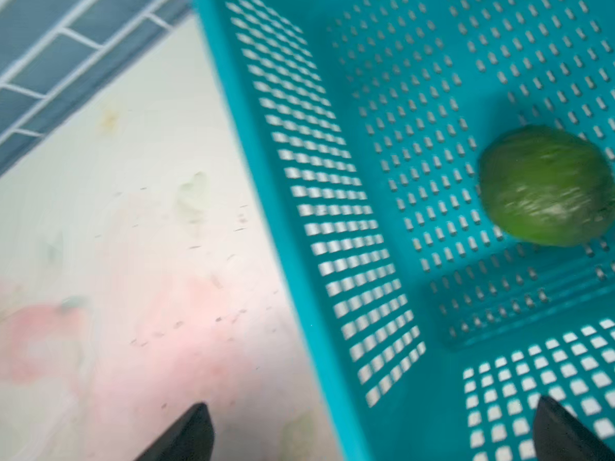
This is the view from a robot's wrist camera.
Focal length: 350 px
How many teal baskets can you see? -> There is one teal basket.
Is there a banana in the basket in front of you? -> No, there is no banana in the basket.
Which sits in front relative to the camera, the point at (101, 189) or the point at (200, 348)? Use a full sentence. -> Of the point at (101, 189) and the point at (200, 348), the camera is closer to the point at (200, 348).
Depth check: is the point at (441, 375) in front of the green fruit at (549, 185) from the camera's point of view? Yes or no? -> No
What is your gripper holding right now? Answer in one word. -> Nothing
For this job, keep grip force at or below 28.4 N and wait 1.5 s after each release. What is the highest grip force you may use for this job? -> 28.4 N
distance from the point at (514, 273) to the green fruit at (549, 185)? No need to be exact. Use a full sentence. -> The distance from the point at (514, 273) to the green fruit at (549, 185) is 7 centimeters.
